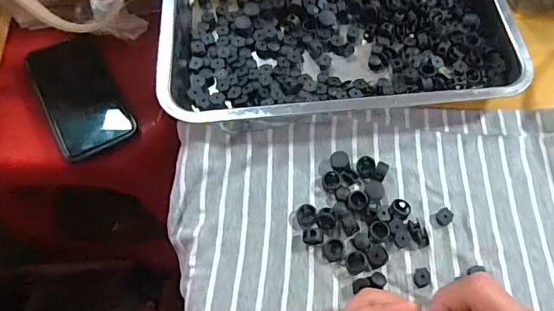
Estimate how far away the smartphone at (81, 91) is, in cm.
52.2
